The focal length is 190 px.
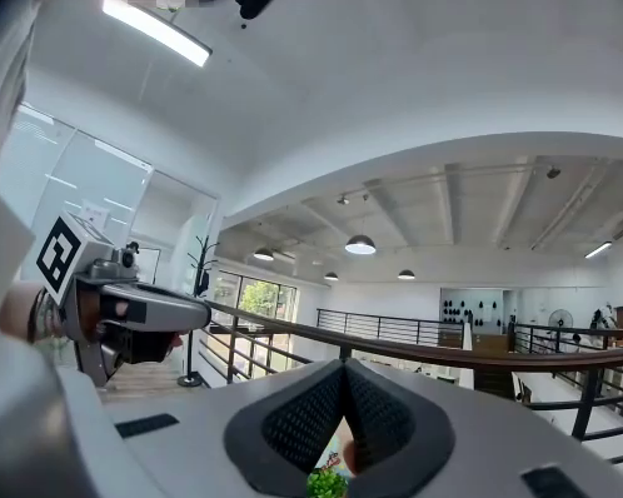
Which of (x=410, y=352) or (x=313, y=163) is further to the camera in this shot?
(x=313, y=163)

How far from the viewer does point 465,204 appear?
3400 millimetres

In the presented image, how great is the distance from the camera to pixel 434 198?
141.31 inches

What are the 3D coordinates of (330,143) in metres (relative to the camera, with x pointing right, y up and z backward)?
(0.148, 0.960, -1.627)

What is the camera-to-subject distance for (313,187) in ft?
5.511

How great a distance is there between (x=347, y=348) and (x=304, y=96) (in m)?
2.884

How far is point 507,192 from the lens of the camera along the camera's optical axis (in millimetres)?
2543

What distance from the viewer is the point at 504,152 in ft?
2.427

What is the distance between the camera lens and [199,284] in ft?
6.987

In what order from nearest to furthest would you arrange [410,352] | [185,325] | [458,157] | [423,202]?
[185,325], [410,352], [458,157], [423,202]

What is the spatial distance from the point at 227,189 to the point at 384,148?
225.9cm

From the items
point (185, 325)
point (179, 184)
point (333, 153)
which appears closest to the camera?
point (185, 325)

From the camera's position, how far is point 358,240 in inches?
118.92

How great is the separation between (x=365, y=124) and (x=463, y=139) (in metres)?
0.826

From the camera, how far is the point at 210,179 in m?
2.509

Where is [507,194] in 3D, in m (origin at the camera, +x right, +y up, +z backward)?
(3.896, 1.279, -2.603)

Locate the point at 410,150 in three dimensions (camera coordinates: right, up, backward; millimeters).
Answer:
(603, 646, -1045)

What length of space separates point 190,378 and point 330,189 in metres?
2.603

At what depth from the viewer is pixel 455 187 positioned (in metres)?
3.060

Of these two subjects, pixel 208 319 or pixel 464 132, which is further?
pixel 464 132

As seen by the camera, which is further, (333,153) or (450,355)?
(333,153)

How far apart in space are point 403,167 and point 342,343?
1.240 m

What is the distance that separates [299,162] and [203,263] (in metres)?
1.584
